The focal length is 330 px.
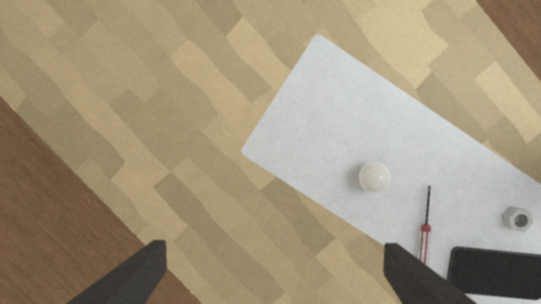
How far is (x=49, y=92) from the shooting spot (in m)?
0.470

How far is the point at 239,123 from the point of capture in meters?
0.476

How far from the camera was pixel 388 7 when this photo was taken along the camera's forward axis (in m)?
0.461

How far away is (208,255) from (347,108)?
30.3cm

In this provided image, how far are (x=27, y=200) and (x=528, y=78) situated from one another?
1413 mm

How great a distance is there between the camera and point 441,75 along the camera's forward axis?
18.54 inches

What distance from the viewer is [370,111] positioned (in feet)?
1.558

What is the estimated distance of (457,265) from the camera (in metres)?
0.490

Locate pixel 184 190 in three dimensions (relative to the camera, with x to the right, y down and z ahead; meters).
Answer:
(-0.128, 0.057, 0.485)

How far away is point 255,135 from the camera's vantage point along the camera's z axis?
18.80 inches

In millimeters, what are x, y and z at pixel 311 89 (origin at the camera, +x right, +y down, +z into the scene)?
(59, -91, 471)

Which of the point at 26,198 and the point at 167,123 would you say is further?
the point at 26,198

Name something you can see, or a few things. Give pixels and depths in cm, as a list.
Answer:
- ball (374, 177): 44.2 cm
- nut (522, 219): 48.5 cm
- phone (495, 273): 49.2 cm
- screwdriver (425, 236): 48.0 cm

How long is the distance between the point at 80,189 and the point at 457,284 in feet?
3.733

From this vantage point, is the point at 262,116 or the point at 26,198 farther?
the point at 26,198

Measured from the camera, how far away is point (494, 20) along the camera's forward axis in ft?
3.548

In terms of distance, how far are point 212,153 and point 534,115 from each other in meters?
0.476
